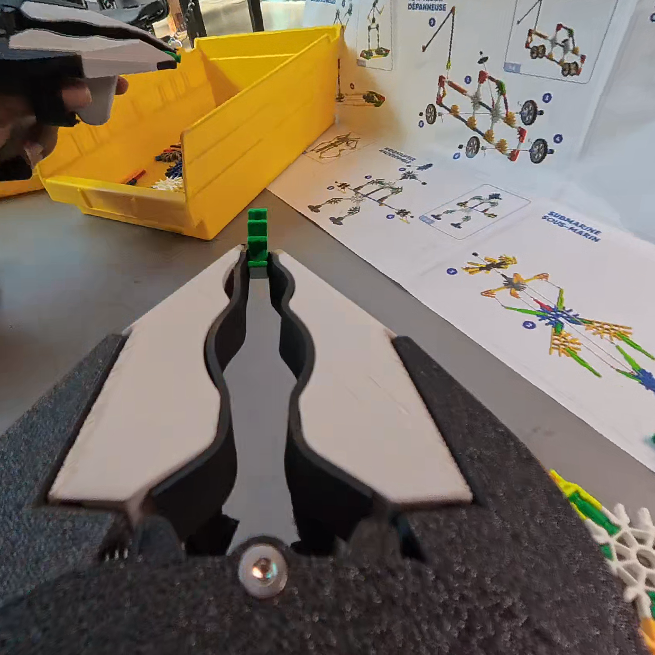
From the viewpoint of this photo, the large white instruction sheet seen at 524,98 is 34.6cm away.
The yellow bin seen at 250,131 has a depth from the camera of 36.3cm.
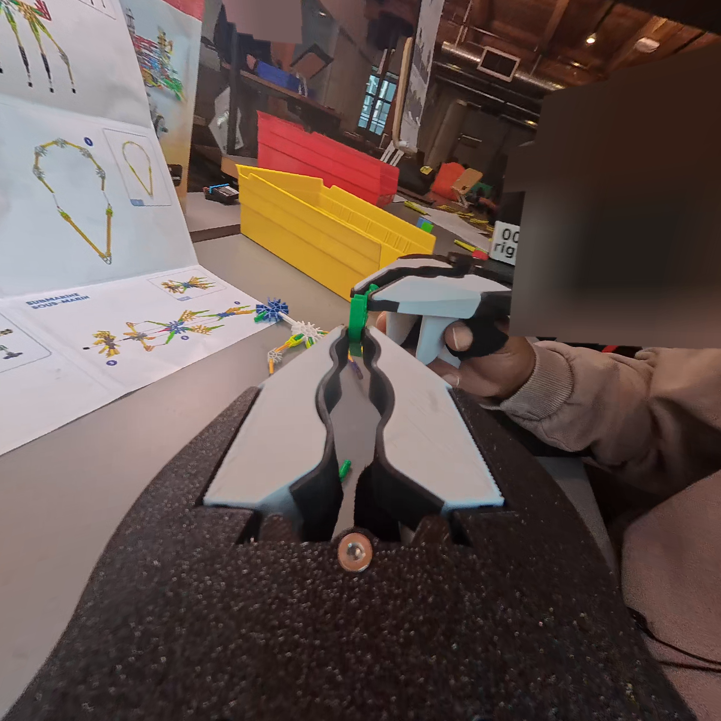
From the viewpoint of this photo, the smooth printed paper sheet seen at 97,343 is 25.0cm away.
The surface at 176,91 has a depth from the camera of 39.3cm.
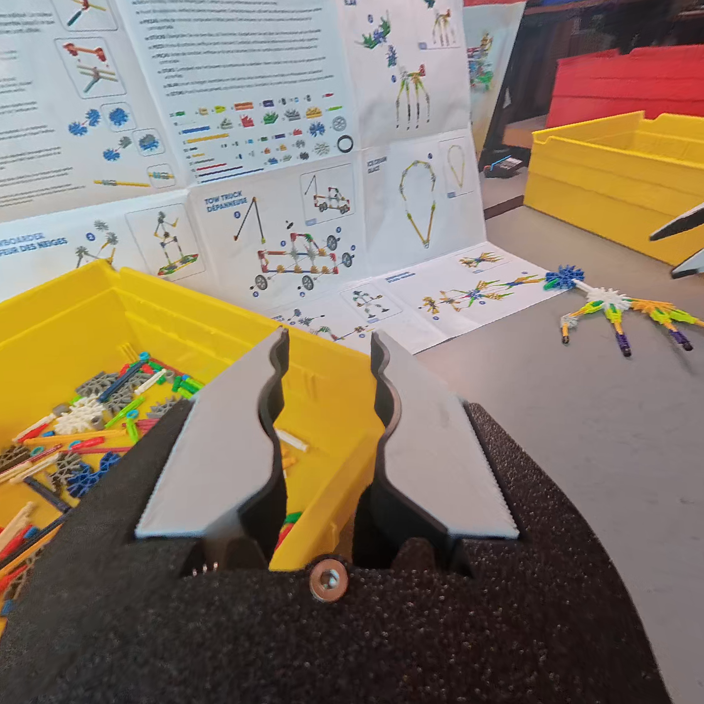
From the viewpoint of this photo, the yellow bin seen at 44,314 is 26.5cm away.
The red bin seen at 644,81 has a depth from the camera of 58.3cm.
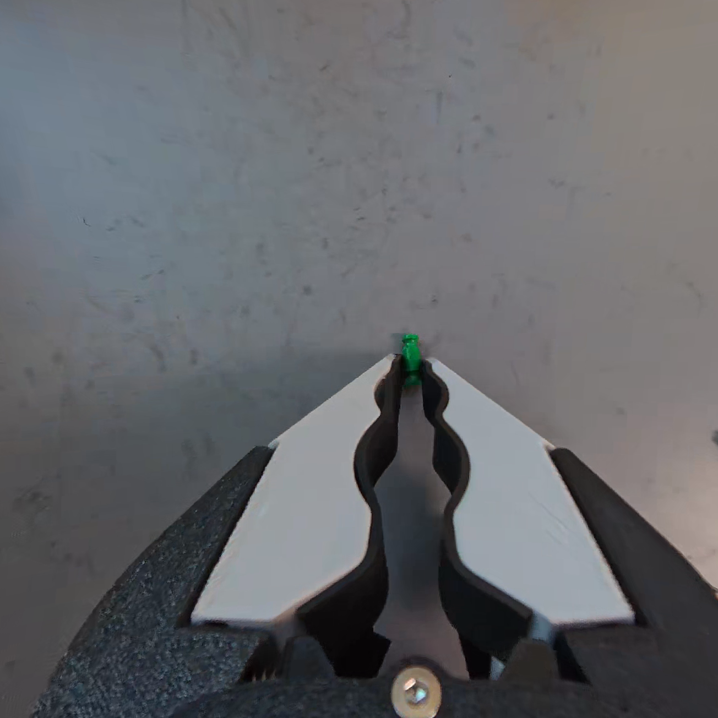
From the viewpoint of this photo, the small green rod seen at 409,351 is 14.9cm away.
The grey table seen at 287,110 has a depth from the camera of 17.9cm.
